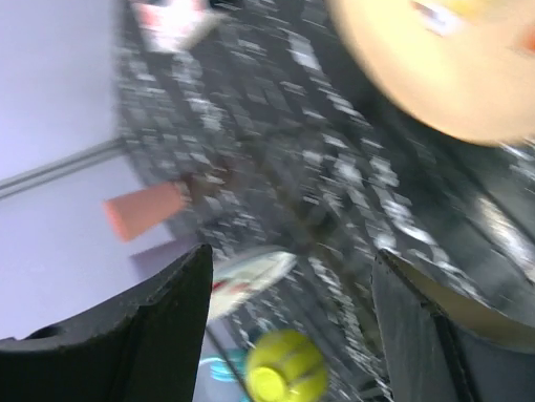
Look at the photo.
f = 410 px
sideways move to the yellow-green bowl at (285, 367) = 0.7 cm to the left.
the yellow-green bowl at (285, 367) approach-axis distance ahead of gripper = 8.4 cm.
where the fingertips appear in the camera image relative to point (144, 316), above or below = Above.
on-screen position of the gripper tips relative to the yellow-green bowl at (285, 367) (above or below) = Above.
